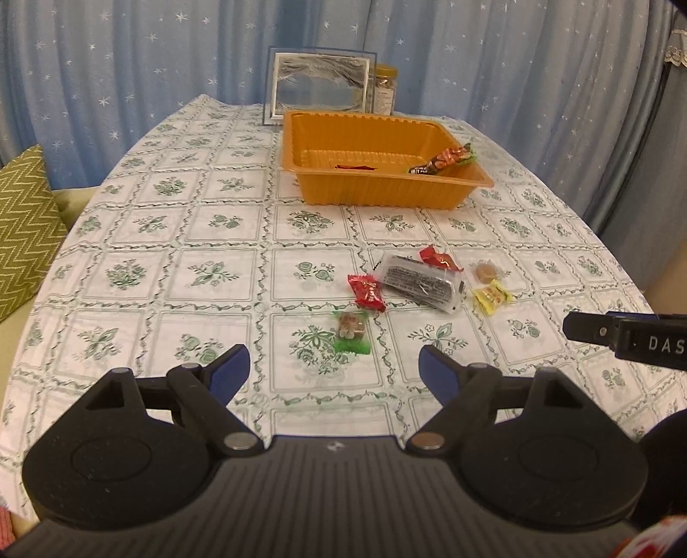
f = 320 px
Could you estimate how far pixel (400, 195) is from the camera?
a: 8.3 inches
b: 15.4 inches
Answer:
b
Could you estimate how far pixel (361, 107) is from the camera?
a: 47.3 inches
b: 202.8 inches
c: 22.9 inches
d: 98.0 inches
Answer:
c
Could you estimate how far pixel (326, 140) is from the camera?
a: 19.6 inches
b: 10.1 inches
Answer:
a
